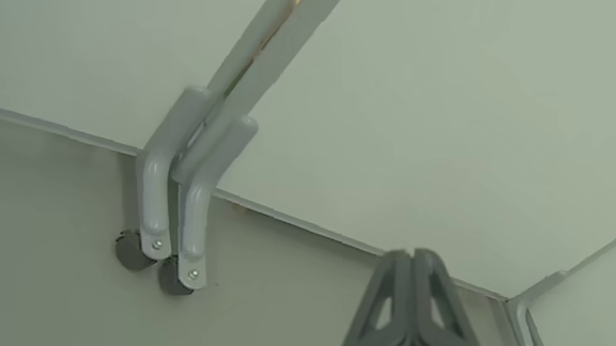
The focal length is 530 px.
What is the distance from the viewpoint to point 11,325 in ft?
2.236

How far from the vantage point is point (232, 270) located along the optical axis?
938mm

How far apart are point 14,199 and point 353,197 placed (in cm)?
51.5

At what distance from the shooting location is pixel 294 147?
885 mm

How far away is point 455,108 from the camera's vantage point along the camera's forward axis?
831 mm

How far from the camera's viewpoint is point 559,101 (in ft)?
2.681

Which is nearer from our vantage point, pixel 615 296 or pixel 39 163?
pixel 39 163

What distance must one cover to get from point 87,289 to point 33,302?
67 millimetres

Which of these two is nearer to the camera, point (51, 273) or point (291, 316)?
point (51, 273)

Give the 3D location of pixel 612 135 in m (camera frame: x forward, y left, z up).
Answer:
(0.868, -0.549, 0.070)

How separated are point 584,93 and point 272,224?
0.639 m

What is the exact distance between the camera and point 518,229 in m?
1.048

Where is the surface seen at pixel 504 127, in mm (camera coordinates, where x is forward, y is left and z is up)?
(857, -336, 78)

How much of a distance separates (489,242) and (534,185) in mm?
184

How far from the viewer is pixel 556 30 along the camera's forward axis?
2.401ft

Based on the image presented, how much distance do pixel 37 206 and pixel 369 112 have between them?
0.498 meters

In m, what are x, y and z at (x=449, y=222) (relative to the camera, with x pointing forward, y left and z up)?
(1.027, -0.287, -0.103)

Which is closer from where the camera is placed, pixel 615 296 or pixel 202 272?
pixel 202 272

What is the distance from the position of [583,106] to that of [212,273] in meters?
0.688

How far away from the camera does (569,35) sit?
0.735 m

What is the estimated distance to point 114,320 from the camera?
2.480ft
